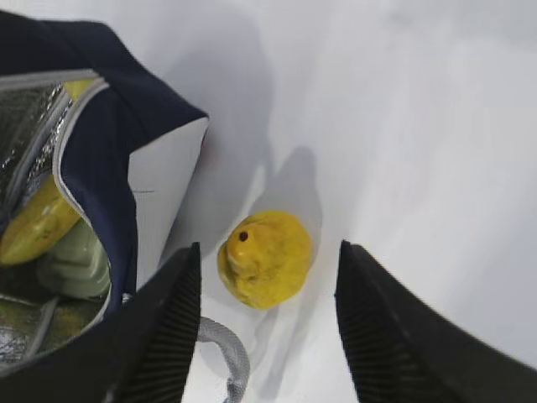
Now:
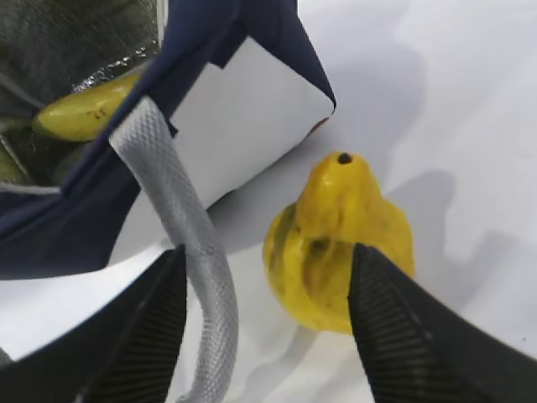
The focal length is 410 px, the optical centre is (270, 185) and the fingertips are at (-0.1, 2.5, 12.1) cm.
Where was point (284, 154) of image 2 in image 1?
[192, 170]
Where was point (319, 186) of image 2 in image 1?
[237, 255]
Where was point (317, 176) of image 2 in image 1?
[232, 250]
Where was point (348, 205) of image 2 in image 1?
[258, 257]
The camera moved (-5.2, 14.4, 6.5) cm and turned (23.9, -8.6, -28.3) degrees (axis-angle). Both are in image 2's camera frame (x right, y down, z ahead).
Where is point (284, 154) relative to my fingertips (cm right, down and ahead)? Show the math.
Same point in image 1: (192, 170)
Lens distortion: small
Corrected for the turn = (192, 170) rotated by (-23.9, 8.6, 28.3) degrees = (224, 318)
Shift in y = 318 - 154 = 164 px
Pixels from centre = 318 - 185 = 133 px
Depth = (focal length * move down - pixels from centre * move ahead) / shift = (410 * 14.4 - 133 * 6.5) / 164 = (5904 - 864.5) / 164 = 5039.5 / 164 = 30.7 cm
Right of the camera = (x - centre x) * depth / focal length = (284 - 270) * 30.7 / 410 = 1.0 cm
Down from the camera = (y - centre y) * depth / focal length = (154 - 185) * 30.7 / 410 = -2.3 cm
Offset = (right, down, depth) - fingertips = (1.0, -2.3, 30.7) - (-0.1, 2.5, 12.1) = (1.1, -4.8, 18.6) cm
Would closing now pinch that exact spot? no
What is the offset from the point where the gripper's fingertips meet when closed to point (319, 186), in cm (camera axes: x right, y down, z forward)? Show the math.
Same point in image 1: (237, 255)
Lens distortion: small
Corrected for the turn = (237, 255) rotated by (-23.9, 8.6, 28.3) degrees = (216, 434)
Shift in y = 434 - 186 = 248 px
Pixels from centre = 434 - 185 = 249 px
Depth = (focal length * move down - pixels from centre * move ahead) / shift = (410 * 14.4 - 249 * 6.5) / 248 = (5904 - 1618.5) / 248 = 4285.5 / 248 = 17.3 cm
Right of the camera = (x - centre x) * depth / focal length = (319 - 270) * 17.3 / 410 = 2.1 cm
Down from the camera = (y - centre y) * depth / focal length = (186 - 185) * 17.3 / 410 = 0.0 cm
Offset = (right, down, depth) - fingertips = (2.1, 0.0, 17.3) - (-0.1, 2.5, 12.1) = (2.2, -2.5, 5.2) cm
Would closing now pinch that exact spot? no
